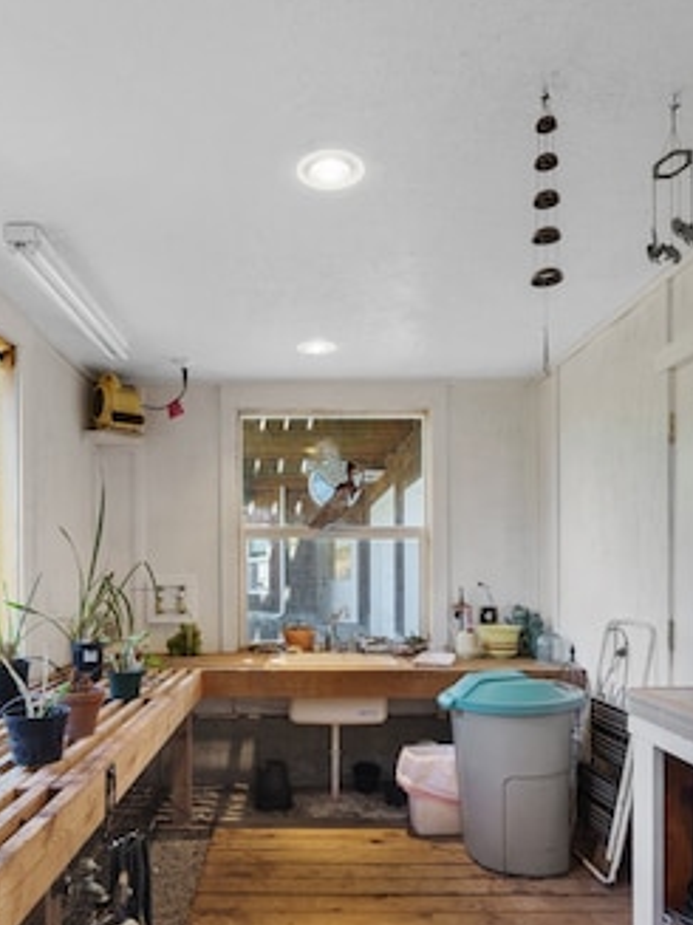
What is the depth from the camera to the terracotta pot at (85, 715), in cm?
202.7
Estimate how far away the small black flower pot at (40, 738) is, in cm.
171.2
